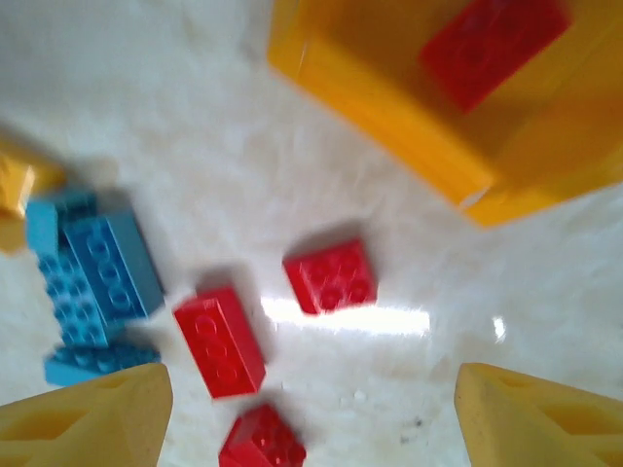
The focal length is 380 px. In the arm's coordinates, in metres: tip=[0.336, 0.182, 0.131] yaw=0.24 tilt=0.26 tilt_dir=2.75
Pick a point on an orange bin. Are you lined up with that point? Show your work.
Orange bin: pixel (389, 117)
Going straight down, the gripper lands at: (357, 239)
Gap right in the picture ~ 0.013 m
Gap up in the picture ~ 0.062 m
Picture right, in the arm's axes = (cos(yaw), sin(yaw)) = (cos(0.24), sin(0.24)) = (0.971, 0.238)
Picture up, in the arm's axes = (-sin(yaw), cos(yaw)) = (-0.238, 0.971)
Move = gap right * picture right + gap up * picture up = 0.013 * (0.971, 0.238) + 0.062 * (-0.238, 0.971) = (-0.002, 0.063) m
Goal = tip + move = (0.336, 0.182) + (-0.002, 0.063) = (0.334, 0.245) m
Distance to move = sqrt((-0.002)**2 + 0.063**2) = 0.063 m
Lined up (within 0.02 m)? 0.063 >= 0.02, so no
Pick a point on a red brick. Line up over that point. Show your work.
Red brick: pixel (492, 36)
Going straight down, the gripper lands at: (357, 239)
Gap right in the picture ~ 0.051 m
Gap up in the picture ~ 0.092 m
Picture right, in the arm's axes = (cos(yaw), sin(yaw)) = (cos(0.24), sin(0.24)) = (0.971, 0.238)
Picture up, in the arm's axes = (-sin(yaw), cos(yaw)) = (-0.238, 0.971)
Move = gap right * picture right + gap up * picture up = 0.051 * (0.971, 0.238) + 0.092 * (-0.238, 0.971) = (0.028, 0.101) m
Goal = tip + move = (0.336, 0.182) + (0.028, 0.101) = (0.364, 0.283) m
Distance to move = sqrt(0.028**2 + 0.101**2) = 0.105 m
Lined up to begin with (within 0.02 m)? 0.105 >= 0.02, so no
